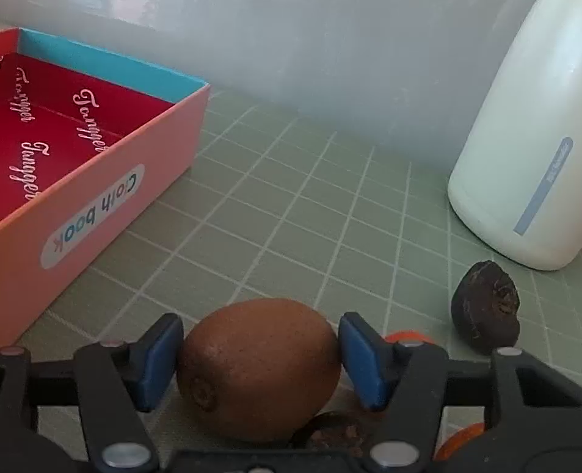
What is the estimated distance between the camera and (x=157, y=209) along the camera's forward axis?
249 mm

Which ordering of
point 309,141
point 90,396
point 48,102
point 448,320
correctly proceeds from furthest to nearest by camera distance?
point 309,141 → point 48,102 → point 448,320 → point 90,396

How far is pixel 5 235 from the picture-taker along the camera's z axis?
123 mm

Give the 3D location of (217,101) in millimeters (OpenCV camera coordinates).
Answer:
(-66, -123, 401)

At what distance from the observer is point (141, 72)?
0.27 m

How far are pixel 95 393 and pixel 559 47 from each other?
323 millimetres

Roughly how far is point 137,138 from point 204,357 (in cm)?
11.3

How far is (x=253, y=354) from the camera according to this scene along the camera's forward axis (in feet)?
0.39

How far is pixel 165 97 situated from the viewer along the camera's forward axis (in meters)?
0.27

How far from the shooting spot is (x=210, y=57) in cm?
45.0

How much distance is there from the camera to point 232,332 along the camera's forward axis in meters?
0.12

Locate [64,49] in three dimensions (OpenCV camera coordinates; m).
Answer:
(-0.159, -0.132, 0.275)

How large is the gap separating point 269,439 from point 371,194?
241mm

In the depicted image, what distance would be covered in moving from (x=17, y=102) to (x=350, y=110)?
305mm

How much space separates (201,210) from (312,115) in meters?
0.23

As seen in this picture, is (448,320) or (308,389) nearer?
(308,389)

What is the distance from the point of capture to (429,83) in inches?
15.78

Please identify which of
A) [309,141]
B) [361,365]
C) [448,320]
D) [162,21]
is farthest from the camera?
[162,21]

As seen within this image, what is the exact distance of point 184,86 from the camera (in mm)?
267

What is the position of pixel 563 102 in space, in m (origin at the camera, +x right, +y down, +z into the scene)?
(0.185, -0.088, 0.259)

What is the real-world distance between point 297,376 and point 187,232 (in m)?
0.14

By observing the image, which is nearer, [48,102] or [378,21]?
[48,102]
